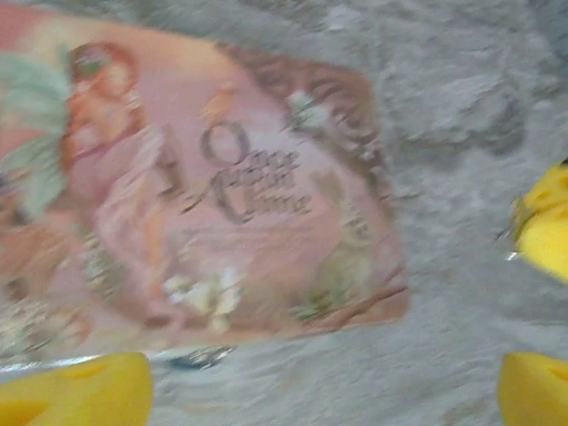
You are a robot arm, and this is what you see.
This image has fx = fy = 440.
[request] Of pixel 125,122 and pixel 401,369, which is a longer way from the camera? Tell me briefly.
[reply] As for pixel 125,122 and pixel 401,369, the farther away is pixel 401,369.
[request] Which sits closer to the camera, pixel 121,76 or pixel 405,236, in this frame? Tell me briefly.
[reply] Between pixel 121,76 and pixel 405,236, the one that comes first in depth is pixel 121,76.
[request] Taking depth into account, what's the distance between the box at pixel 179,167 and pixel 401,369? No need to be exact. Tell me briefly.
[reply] Taking depth into account, the box at pixel 179,167 and pixel 401,369 are 237 millimetres apart.
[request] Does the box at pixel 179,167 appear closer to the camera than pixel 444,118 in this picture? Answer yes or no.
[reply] yes
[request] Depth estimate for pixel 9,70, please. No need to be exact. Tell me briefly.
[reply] Pixel 9,70 is at a depth of 220 millimetres.
